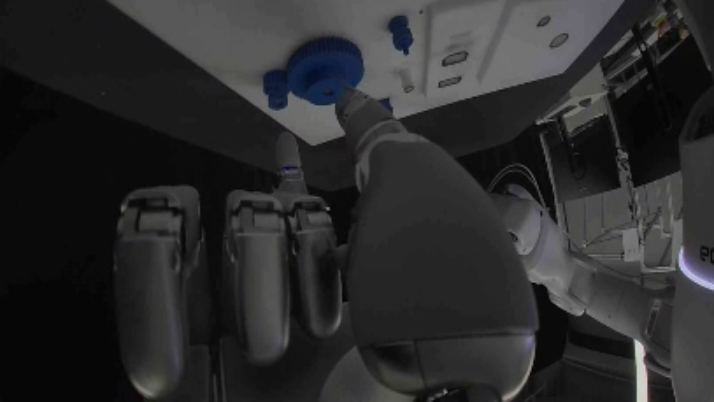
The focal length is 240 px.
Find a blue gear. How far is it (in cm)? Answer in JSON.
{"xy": [318, 72], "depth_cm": 16.5}
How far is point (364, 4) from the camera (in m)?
0.133
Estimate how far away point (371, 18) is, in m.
0.145
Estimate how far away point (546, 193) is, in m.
1.130
